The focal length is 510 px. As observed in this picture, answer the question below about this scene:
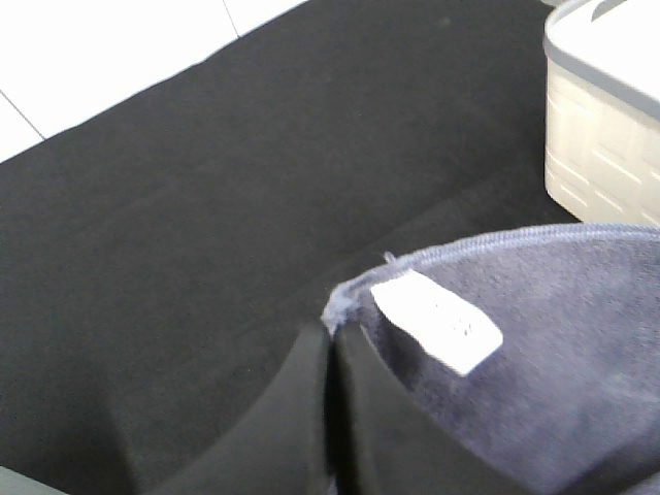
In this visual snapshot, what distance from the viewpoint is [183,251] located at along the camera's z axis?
2.207 feet

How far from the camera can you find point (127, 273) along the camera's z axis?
673mm

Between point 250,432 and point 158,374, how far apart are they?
0.551m

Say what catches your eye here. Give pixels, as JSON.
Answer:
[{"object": "towel", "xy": [536, 361]}]

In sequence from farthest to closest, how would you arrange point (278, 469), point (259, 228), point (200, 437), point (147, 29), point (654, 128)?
point (147, 29) → point (259, 228) → point (200, 437) → point (654, 128) → point (278, 469)

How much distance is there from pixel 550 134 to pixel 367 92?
1.056ft

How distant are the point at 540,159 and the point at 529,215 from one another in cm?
8.6

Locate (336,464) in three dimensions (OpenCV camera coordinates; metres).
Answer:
(0.002, 0.048, 0.103)

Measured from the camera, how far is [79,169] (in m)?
0.826

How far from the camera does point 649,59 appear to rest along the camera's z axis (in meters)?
0.551

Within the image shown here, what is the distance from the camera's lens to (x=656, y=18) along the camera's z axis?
1.752 ft

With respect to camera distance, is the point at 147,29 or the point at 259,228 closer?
the point at 259,228

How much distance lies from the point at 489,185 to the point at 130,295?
46.9 centimetres

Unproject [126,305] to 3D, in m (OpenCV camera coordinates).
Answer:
(-0.253, 0.101, 0.642)

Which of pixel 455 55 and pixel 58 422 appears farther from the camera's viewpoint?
pixel 455 55

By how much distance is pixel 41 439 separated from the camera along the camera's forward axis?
1.843 ft

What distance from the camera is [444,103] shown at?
72.2cm

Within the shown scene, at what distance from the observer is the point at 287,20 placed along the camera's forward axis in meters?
0.945
